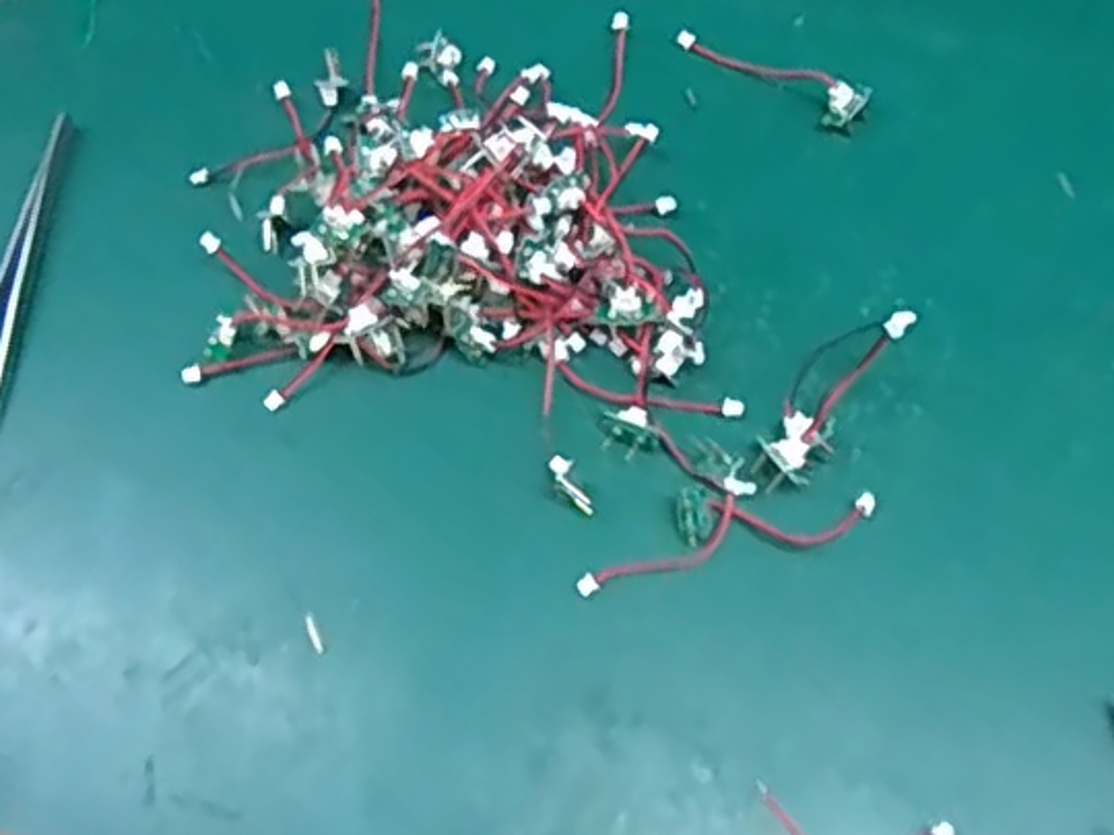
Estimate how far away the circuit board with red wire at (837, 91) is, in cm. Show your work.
Edges: (675, 42), (862, 115)
Actual size ≈ 6.2 cm
Size in the image = √((862 − 675)² + (115 − 42)²) = 201 px
Focal length ≈ 1170 px
Distance = focal length × actual size / size in the image = 1170 × 6.2 / 201 = 36.1 cm
